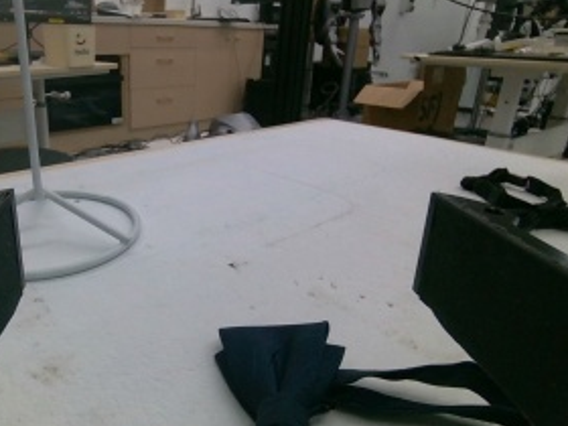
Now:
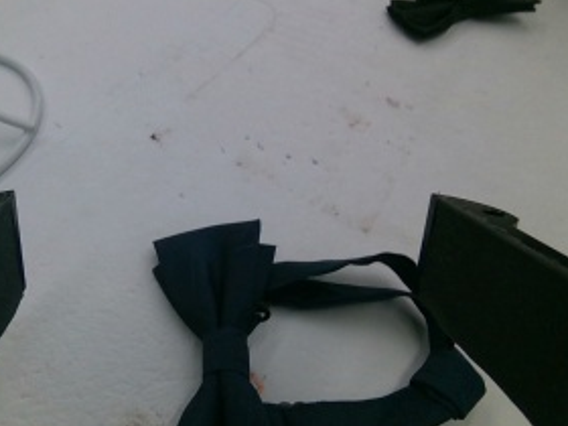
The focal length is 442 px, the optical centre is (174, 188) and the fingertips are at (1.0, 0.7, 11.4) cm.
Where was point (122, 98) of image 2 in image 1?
[208, 237]
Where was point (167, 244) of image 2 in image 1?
[232, 332]
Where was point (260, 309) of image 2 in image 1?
[324, 402]
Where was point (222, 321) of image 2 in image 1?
[280, 392]
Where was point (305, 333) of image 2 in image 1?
out of view
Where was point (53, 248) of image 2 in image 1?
[122, 324]
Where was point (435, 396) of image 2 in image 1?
out of view
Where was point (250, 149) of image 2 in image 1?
[323, 286]
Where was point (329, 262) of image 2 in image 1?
[399, 371]
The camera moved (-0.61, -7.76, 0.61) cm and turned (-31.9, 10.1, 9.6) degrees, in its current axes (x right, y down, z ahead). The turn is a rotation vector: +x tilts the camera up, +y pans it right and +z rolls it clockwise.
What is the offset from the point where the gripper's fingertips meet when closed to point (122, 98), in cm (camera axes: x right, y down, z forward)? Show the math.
Match in image 1: (208, 237)
Lens distortion: small
Without the rotation = (208, 237) rotated by (31.9, -10.1, -9.6) degrees = (113, -23)
Shift in y = -23 - 98 = -121 px
Pixels from centre = -23 - 188 = -211 px
Depth = (focal length * move down - pixels from centre * move ahead) / shift = (442 * (-7.76) - (-211) * 0.61) / (-121) = (-3429.92 - (-128.71)) / (-121) = -3301.21 / (-121) = 27.3 cm
Right of the camera = (x - centre x) * depth / focal length = (122 - 174) * 27.3 / 442 = -3.2 cm
Down from the camera = (y - centre y) * depth / focal length = (98 - 188) * 27.3 / 442 = -5.6 cm
From the fingertips = (right, down, depth) - fingertips = (-3.2, -5.6, 27.3) - (1.0, 0.7, 11.4) = (-4.2, -6.3, 15.9) cm
Would closing now pinch that exact spot? no
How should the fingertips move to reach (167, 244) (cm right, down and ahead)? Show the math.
Match in image 1: (232, 332)
Lens distortion: small
Without the rotation = (232, 332) rotated by (31.9, -10.1, -9.6) degrees = (153, 75)
Shift in y = 75 - 244 = -169 px
Pixels from centre = 75 - 188 = -113 px
Depth = (focal length * move down - pixels from centre * move ahead) / shift = (442 * (-7.76) - (-113) * 0.61) / (-169) = (-3429.92 - (-68.93)) / (-169) = -3360.99 / (-169) = 19.9 cm
Right of the camera = (x - centre x) * depth / focal length = (167 - 174) * 19.9 / 442 = -0.3 cm
Down from the camera = (y - centre y) * depth / focal length = (244 - 188) * 19.9 / 442 = 2.5 cm
From the fingertips = (right, down, depth) - fingertips = (-0.3, 2.5, 19.9) - (1.0, 0.7, 11.4) = (-1.3, 1.8, 8.5) cm
Would closing now pinch that exact spot? no
